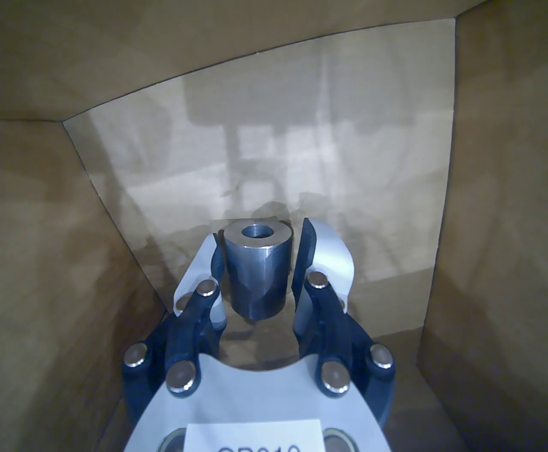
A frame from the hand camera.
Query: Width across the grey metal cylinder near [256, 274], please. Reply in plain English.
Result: Looks like 3.5 cm.
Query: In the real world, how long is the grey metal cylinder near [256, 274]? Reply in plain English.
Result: Around 5.9 cm long.
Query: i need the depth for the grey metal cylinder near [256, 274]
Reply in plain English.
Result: 10.7 cm or so.
